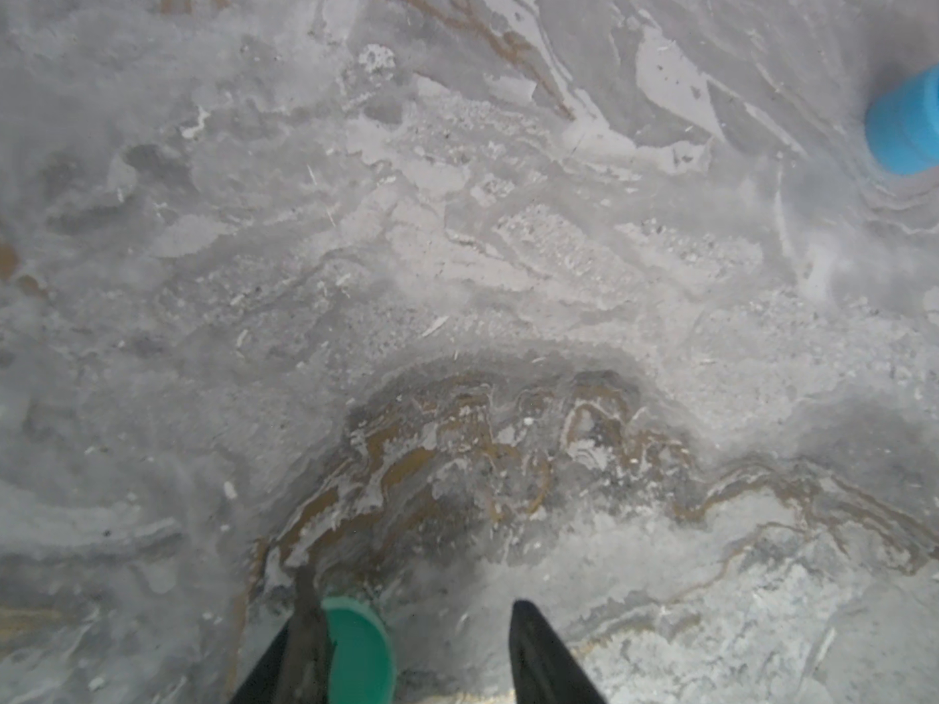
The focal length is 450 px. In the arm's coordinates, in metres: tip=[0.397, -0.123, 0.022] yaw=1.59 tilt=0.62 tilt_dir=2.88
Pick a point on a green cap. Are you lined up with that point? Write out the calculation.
Green cap: pixel (360, 671)
Spot straight below the gripper: (409, 606)
Offset right in the picture ≈ -0.012 m
Offset up in the picture ≈ -0.010 m
Picture right, in the arm's axes = (cos(yaw), sin(yaw)) = (cos(1.59), sin(1.59)) = (-0.019, 1.000)
Picture up, in the arm's axes = (-sin(yaw), cos(yaw)) = (-1.000, -0.019)
Move = offset right * picture right + offset up * picture up = -0.012 * (-0.019, 1.000) + (-0.010) * (-1.000, -0.019) = (0.010, -0.012) m
Goal = tip + move = (0.397, -0.123) + (0.010, -0.012) = (0.407, -0.135) m
Distance to move = sqrt(0.010^2 + (-0.012)^2) = 0.016 m
Lined up (within 0.02 m)? 0.016 < 0.02, so yes
